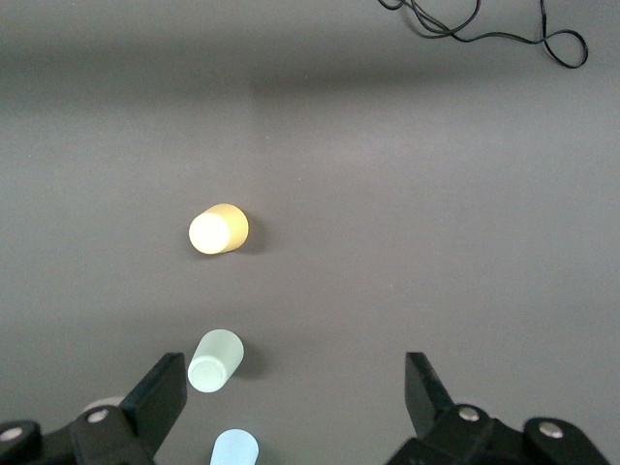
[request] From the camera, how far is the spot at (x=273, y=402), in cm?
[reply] 63.3cm
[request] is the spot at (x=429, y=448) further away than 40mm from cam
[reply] Yes
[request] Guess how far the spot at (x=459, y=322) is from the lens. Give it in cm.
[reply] 62.0cm
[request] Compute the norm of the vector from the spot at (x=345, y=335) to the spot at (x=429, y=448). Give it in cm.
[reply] 55.0cm
